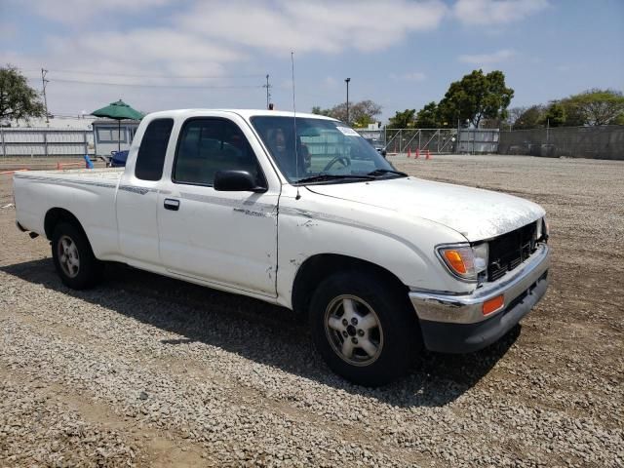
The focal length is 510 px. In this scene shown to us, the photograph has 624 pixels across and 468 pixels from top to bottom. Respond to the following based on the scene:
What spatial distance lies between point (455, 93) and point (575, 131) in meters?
28.0

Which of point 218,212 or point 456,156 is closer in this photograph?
point 218,212

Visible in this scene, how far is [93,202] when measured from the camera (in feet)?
16.4

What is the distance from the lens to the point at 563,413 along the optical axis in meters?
3.09

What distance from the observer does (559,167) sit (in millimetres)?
25375

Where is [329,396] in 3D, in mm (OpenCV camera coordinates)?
(111, 1052, 3291)

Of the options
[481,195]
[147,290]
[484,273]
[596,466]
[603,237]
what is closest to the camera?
[596,466]

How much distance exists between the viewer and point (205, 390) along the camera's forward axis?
3359 millimetres

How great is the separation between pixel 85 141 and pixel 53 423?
1436 inches

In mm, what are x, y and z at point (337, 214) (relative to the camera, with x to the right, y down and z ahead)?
(169, -131, 3322)

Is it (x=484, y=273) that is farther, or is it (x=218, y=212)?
(x=218, y=212)

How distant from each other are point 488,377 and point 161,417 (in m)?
2.20

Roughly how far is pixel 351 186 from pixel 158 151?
1.90 m

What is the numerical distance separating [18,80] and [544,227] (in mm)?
56273

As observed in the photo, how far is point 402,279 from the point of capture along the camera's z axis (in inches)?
120

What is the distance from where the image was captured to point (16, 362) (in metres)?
3.76

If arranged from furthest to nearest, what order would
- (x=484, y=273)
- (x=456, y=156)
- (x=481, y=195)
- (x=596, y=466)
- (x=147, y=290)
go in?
(x=456, y=156) → (x=147, y=290) → (x=481, y=195) → (x=484, y=273) → (x=596, y=466)

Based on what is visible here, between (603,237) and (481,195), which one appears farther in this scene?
(603,237)

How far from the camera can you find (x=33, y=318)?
4664 mm

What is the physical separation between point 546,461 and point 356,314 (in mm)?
1329

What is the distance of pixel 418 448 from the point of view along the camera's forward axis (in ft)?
9.10

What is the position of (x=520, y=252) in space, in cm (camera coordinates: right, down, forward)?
(148, 13, 360)

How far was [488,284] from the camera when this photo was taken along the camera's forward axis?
3.13m
